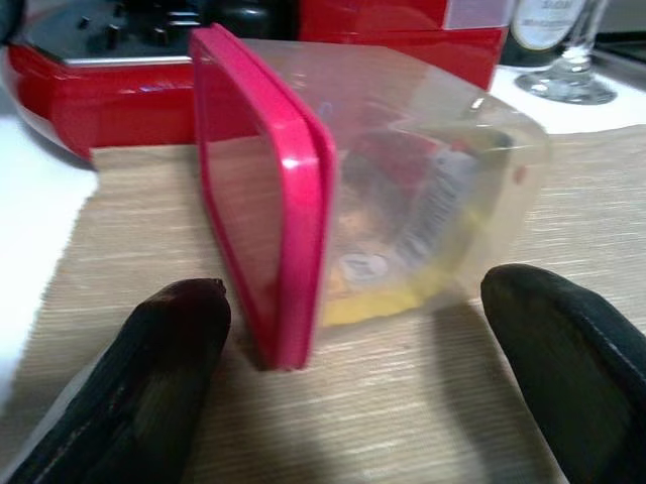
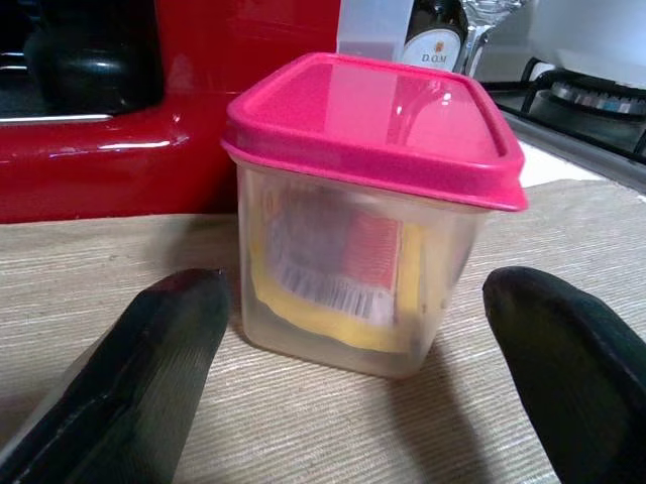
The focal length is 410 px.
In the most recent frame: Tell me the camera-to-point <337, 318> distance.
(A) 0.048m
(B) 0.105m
B
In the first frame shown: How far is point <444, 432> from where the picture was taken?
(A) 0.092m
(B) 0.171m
A
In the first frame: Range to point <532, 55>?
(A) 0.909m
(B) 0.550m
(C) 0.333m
C
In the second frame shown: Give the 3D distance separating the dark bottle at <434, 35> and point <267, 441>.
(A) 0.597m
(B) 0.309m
B
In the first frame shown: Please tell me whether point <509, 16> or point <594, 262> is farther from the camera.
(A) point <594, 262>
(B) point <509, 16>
B
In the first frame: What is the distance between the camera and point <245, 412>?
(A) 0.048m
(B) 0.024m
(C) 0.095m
C
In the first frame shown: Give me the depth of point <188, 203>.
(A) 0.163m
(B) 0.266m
A
